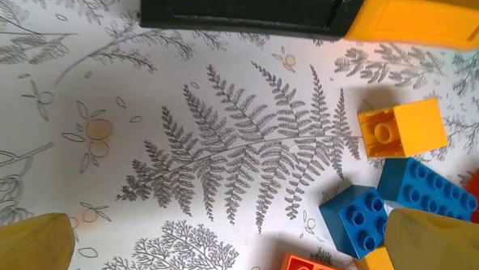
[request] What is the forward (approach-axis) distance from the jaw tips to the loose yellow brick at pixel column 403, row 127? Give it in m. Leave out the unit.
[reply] 0.098
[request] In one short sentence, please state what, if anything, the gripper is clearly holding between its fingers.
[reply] The gripper is not clearly holding anything between its fingers.
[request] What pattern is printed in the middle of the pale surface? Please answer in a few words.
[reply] A grey fern leaf drawing
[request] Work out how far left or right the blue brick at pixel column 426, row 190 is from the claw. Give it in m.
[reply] 0.132 to the right
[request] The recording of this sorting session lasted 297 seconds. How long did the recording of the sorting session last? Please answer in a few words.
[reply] 297 seconds
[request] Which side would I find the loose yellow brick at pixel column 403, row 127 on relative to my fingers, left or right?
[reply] right
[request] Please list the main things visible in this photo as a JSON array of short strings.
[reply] ["toy building bricks", "black and yellow-orange object", "surface with printed plants", "gripper fingers"]
